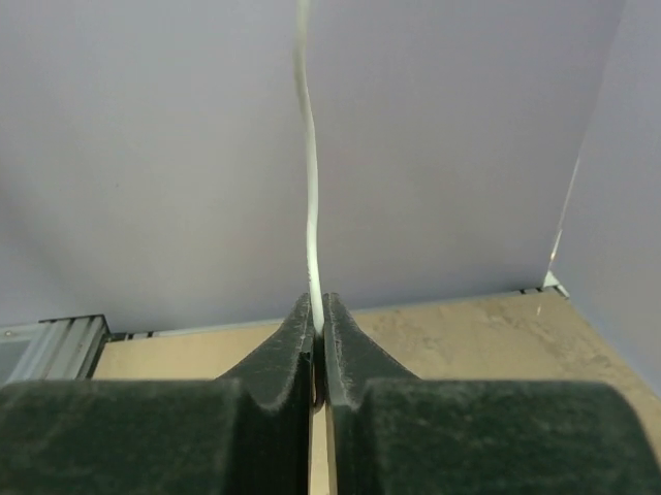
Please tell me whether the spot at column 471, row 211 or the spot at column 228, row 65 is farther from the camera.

The more distant is the spot at column 471, row 211.

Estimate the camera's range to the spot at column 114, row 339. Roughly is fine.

681 millimeters.

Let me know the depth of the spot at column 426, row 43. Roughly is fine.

The depth is 550 millimeters.

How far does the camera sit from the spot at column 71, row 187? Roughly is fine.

Roughly 580 millimeters from the viewpoint.

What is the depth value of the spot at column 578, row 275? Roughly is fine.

It's about 689 millimeters away.

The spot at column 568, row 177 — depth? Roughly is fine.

Roughly 681 millimeters.

